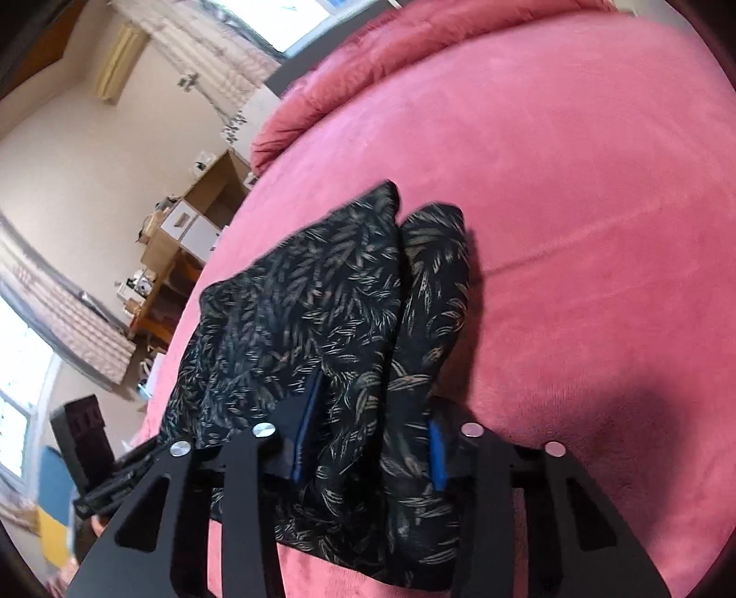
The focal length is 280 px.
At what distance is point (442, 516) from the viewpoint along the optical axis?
2.71 inches

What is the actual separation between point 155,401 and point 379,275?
1.816 feet

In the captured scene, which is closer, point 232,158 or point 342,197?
point 342,197

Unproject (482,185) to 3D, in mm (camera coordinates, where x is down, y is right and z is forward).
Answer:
(-81, 75, 162)

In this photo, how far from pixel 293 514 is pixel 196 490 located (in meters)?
0.048

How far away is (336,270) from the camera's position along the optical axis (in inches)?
5.62

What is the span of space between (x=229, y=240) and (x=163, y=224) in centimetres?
118.2

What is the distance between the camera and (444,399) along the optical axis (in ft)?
0.318

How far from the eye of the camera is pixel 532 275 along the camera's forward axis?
0.111 m

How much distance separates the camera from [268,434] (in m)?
0.073

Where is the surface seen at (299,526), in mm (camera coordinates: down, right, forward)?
(86, -27, 86)

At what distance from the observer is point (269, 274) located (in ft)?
0.604

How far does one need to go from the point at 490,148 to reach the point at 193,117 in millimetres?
2378

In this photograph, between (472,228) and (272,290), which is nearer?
(472,228)

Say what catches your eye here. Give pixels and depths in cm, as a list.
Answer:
- pants (322, 313): 13.8 cm

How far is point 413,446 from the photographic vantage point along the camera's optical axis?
8.3cm

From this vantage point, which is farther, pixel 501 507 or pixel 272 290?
pixel 272 290

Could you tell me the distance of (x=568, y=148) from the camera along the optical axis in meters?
0.128
